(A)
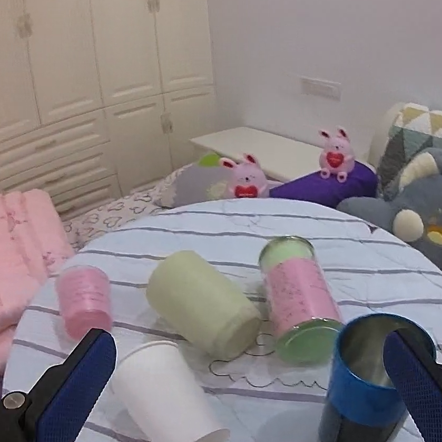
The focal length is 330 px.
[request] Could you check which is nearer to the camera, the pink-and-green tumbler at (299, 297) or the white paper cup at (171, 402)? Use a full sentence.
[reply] Looking at the pink-and-green tumbler at (299, 297) and the white paper cup at (171, 402), the camera sits closer to the white paper cup.
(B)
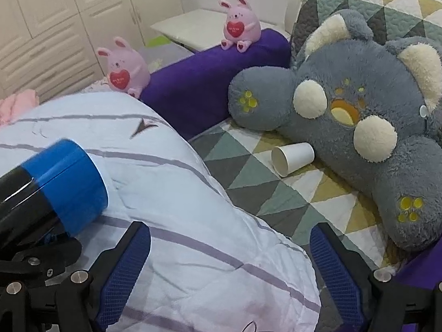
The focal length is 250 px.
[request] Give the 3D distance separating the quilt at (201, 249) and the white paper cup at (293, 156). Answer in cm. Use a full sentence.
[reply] The real-world distance between the quilt at (201, 249) and the white paper cup at (293, 156) is approximately 43.5 centimetres.
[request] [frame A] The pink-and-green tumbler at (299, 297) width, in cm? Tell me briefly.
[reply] For the pink-and-green tumbler at (299, 297), the width is 5.8 centimetres.
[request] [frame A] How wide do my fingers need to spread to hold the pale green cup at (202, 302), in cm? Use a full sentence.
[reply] The width of the pale green cup at (202, 302) is 7.2 centimetres.
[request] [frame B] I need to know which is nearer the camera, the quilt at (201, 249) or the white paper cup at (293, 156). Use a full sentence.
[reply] Comparing the quilt at (201, 249) and the white paper cup at (293, 156), the smaller distance from the camera belongs to the quilt.
